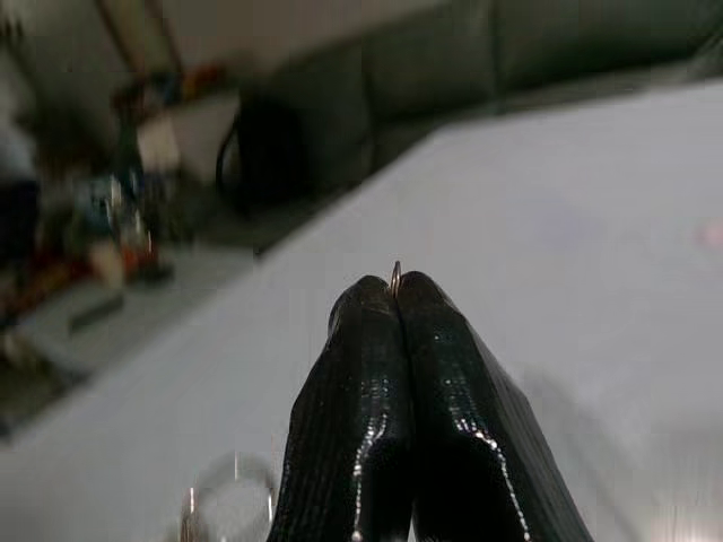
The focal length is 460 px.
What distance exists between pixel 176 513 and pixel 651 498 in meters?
0.179

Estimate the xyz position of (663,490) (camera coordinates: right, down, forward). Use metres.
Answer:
(0.100, 0.075, 0.154)

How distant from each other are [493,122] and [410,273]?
769 mm

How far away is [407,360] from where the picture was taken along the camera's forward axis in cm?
7.0

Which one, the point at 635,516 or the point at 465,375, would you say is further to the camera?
the point at 635,516

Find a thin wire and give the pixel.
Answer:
(395, 274)

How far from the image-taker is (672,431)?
0.561 ft

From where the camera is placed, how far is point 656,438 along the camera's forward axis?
0.170m

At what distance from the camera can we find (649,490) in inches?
6.09

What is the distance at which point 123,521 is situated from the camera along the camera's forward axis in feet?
0.646

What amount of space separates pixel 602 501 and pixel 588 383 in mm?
56

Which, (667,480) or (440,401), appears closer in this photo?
(440,401)

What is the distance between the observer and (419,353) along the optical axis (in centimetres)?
6.8

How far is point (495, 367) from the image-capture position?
68 mm

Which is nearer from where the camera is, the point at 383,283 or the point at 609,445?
the point at 383,283

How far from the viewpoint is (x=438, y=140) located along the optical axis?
780mm

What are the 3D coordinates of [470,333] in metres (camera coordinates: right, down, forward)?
(0.016, 0.010, 0.070)

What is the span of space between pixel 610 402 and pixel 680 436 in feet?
0.084
